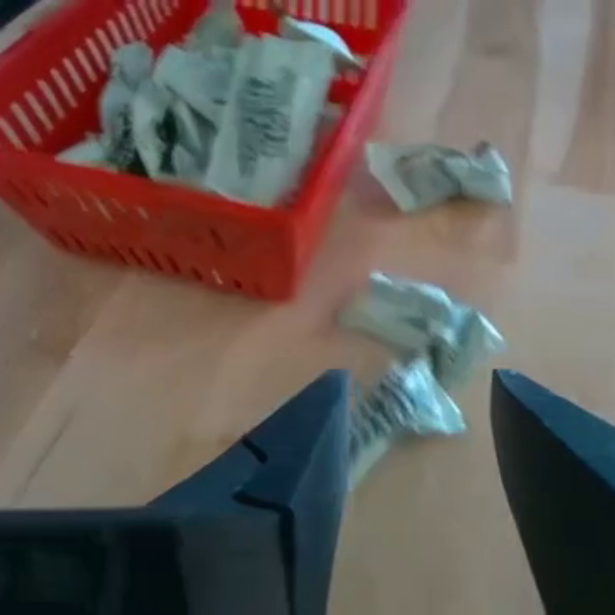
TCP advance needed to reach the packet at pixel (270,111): 7.8 centimetres
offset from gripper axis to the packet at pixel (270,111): left: 4.2 centimetres, up: 5.2 centimetres
